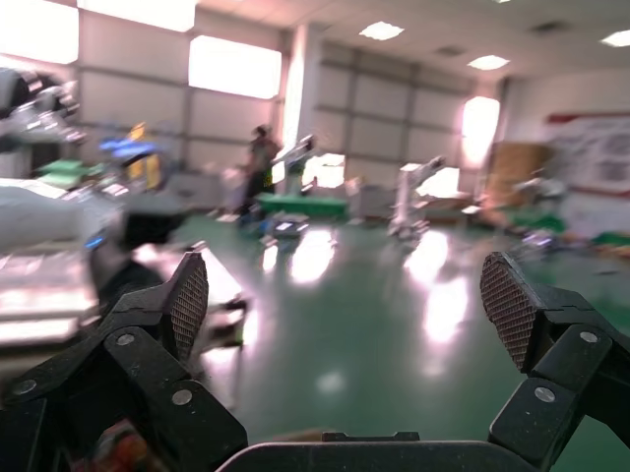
From where this photo was taken, how far away is the point at <192, 200>? A rough figure will do.
8.1 meters

Quick check: how far is the point at <406, 85> from the point at <131, 88>? A rough figure will do.
6.4 meters

Depth to the point at <228, 312>, please. A rough figure will do.
1.2 meters

Depth estimate for the point at <131, 88>, please. A rough figure will do.
8.0 meters

